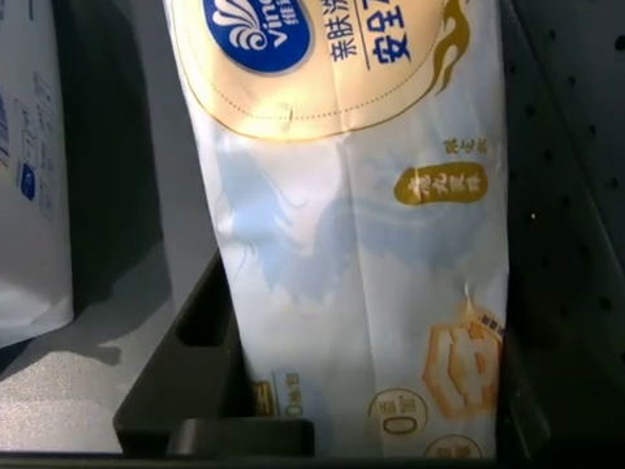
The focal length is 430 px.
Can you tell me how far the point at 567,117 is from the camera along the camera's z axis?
0.208m

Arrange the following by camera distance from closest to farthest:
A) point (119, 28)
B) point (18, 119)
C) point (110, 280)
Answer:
point (18, 119)
point (110, 280)
point (119, 28)

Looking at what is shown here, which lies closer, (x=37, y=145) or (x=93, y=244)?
(x=37, y=145)

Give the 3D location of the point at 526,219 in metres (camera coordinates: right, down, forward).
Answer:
(0.114, -0.008, 0.231)

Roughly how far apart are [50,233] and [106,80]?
0.333ft

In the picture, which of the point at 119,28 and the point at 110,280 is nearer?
the point at 110,280

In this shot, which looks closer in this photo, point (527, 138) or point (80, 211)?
point (80, 211)

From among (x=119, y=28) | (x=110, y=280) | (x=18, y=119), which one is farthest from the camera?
(x=119, y=28)

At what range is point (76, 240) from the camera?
0.179 metres

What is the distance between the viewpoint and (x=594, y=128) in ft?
0.655

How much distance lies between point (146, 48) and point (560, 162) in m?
0.213

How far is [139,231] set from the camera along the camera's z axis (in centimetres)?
18.2

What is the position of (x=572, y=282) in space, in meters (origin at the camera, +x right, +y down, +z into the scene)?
(0.126, 0.023, 0.210)

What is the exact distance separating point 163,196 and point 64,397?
0.085 meters

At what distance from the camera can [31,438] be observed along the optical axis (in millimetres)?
151

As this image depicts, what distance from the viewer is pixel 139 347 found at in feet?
0.546

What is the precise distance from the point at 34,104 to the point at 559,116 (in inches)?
8.71

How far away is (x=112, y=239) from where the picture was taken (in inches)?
7.10

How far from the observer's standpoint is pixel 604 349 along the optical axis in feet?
0.648

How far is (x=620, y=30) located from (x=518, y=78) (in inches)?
1.99

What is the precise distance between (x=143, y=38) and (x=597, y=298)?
0.834ft

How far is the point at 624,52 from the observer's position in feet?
0.604

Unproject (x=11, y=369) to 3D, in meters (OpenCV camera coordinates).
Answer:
(-0.110, 0.049, 0.159)
